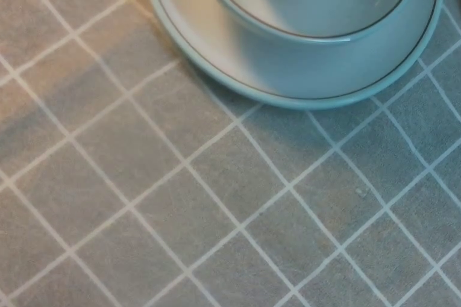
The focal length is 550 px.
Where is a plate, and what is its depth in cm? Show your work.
Location: (297, 76)
Opposite edges: (185, 54), (419, 54)
Size in the image = 419 - 185 = 234 px
Real size: about 13.7 cm
Distance = focal length * real size / size in the image = 550 * 13.7 / 234 = 32.2 cm
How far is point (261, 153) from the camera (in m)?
0.32
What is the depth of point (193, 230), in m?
0.31
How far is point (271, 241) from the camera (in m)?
0.32
